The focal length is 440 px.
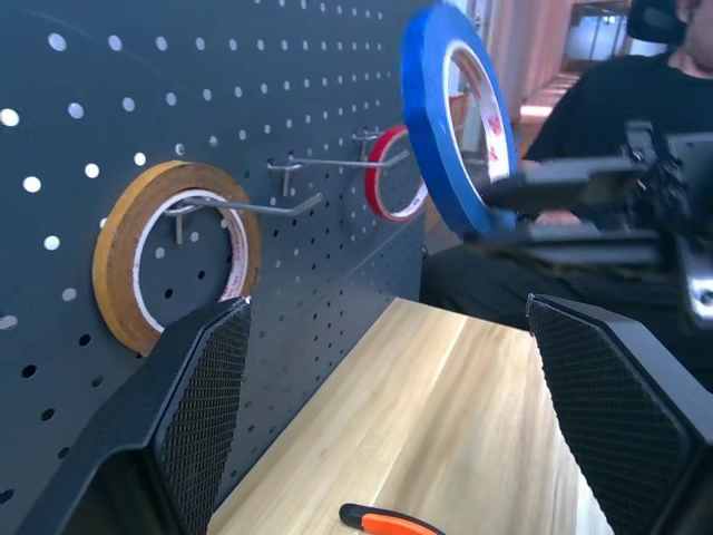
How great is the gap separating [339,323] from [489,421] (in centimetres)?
17.0

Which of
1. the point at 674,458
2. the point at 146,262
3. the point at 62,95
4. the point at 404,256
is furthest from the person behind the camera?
the point at 404,256

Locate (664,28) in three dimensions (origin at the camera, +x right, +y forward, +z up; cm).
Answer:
(60.1, 84.5, 46.8)

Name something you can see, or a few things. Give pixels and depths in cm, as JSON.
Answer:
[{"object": "bare metal hook", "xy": [335, 164], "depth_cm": 34.6}]

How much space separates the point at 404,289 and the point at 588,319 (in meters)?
0.519

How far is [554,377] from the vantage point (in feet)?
0.318

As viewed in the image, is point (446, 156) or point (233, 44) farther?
point (233, 44)

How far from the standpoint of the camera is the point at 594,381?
7.8 cm

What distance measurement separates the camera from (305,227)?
34.3 centimetres

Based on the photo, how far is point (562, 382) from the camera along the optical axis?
92 mm

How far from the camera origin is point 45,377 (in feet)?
0.602

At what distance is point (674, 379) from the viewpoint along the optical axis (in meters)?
0.066

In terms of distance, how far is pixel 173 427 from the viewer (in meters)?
0.062

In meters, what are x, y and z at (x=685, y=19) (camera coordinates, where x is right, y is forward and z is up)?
(0.626, 0.825, 0.474)

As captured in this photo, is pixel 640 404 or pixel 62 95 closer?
pixel 640 404

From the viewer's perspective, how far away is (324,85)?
326 mm

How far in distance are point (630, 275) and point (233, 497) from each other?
30.6 centimetres

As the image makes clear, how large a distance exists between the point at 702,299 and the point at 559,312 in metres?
0.125
